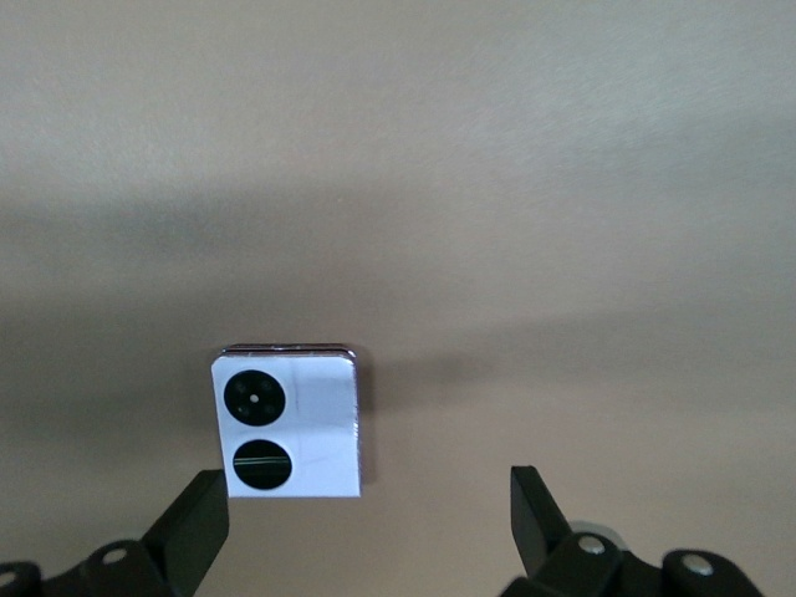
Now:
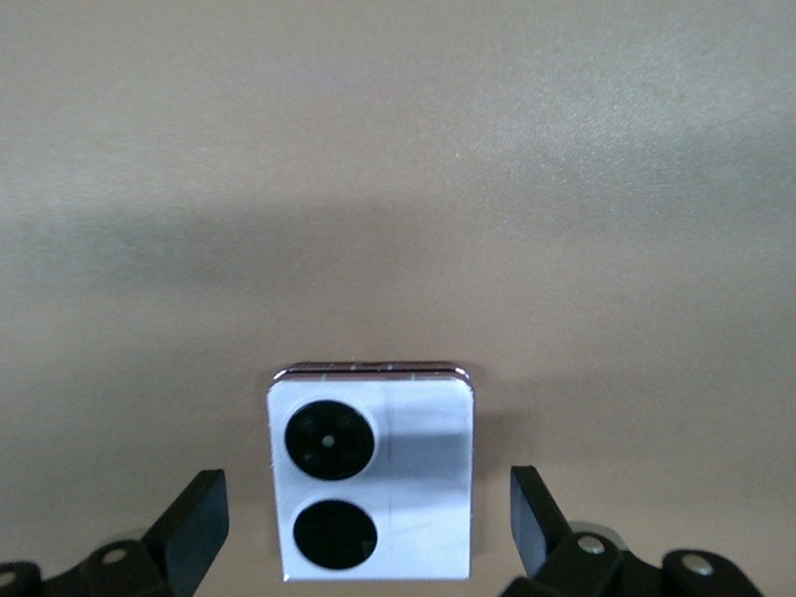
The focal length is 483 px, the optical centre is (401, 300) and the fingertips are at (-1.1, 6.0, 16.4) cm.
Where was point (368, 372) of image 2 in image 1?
[282, 351]
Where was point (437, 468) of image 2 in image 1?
[331, 418]
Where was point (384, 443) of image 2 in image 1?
[293, 400]
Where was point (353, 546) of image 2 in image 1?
[275, 473]
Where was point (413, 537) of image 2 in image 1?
[317, 467]
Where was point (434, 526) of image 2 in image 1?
[331, 459]
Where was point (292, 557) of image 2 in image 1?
[234, 481]
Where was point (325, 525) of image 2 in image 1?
[255, 457]
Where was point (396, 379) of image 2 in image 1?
[299, 356]
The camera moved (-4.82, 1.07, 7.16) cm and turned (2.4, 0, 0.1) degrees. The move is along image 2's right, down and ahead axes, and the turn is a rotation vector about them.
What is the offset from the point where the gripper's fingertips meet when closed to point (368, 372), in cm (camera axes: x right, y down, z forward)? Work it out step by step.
Match in image 1: (282, 351)
Lens distortion: small
Without the rotation = (282, 351) rotated by (-2.4, 0, -0.1) degrees = (281, 372)
Shift in x = 281 - 368 = -87 px
Pixels from centre = 281 - 401 = -120 px
Depth = (focal length × move right - pixels from centre × move ahead) / shift = (483 × (-4.82) - (-120) × 7.16) / (-87) = (-2328.06 - (-859.2)) / (-87) = -1468.86 / (-87) = 16.9 cm
Right of the camera = (x - centre x) × depth / focal length = (368 - 401) × 16.9 / 483 = -1.2 cm
Down from the camera = (y - centre y) × depth / focal length = (372 - 300) × 16.9 / 483 = 2.5 cm
Offset = (right, down, depth) - fingertips = (-1.2, 2.5, 16.9) - (-1.1, 6.0, 16.4) = (-0.1, -3.5, 0.5) cm
Between the fingers? no
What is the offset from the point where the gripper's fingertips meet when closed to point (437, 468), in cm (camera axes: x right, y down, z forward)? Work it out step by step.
Match in image 1: (331, 418)
Lens distortion: small
Without the rotation = (331, 418) rotated by (-2.4, 0, -0.1) degrees = (330, 440)
Shift in x = 330 - 437 = -107 px
Pixels from centre = 330 - 401 = -71 px
Depth = (focal length × move right - pixels from centre × move ahead) / shift = (483 × (-4.82) - (-71) × 7.16) / (-107) = (-2328.06 - (-508.36)) / (-107) = -1819.7 / (-107) = 17.0 cm
Right of the camera = (x - centre x) × depth / focal length = (437 - 401) × 17.0 / 483 = 1.3 cm
Down from the camera = (y - centre y) × depth / focal length = (468 - 300) × 17.0 / 483 = 5.9 cm
Offset = (right, down, depth) - fingertips = (1.3, 5.9, 17.0) - (-1.1, 6.0, 16.4) = (2.4, -0.1, 0.6) cm
Between the fingers? maybe
